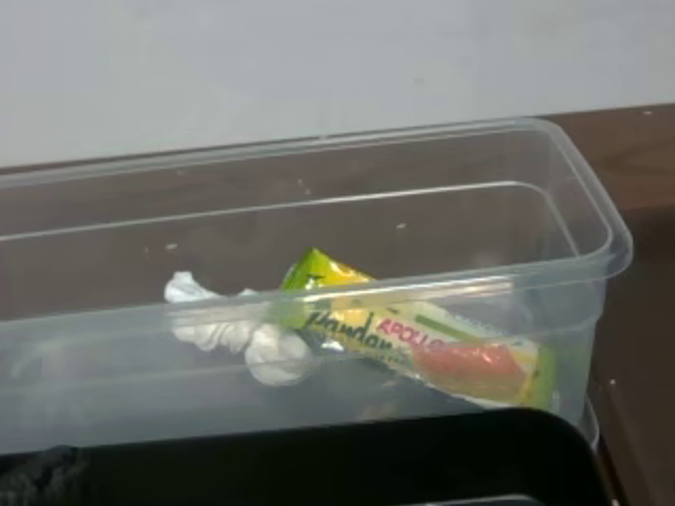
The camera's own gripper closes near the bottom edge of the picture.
Q1. left or right of the jaws: the snack wrapper @ x=448, y=351
Answer in JSON.
A1. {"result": "right"}

Q2. fingertips to the snack wrapper @ x=448, y=351, forward component along the gripper's axis only (meters)? Round it. Answer in JSON.
A2. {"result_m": 0.14}

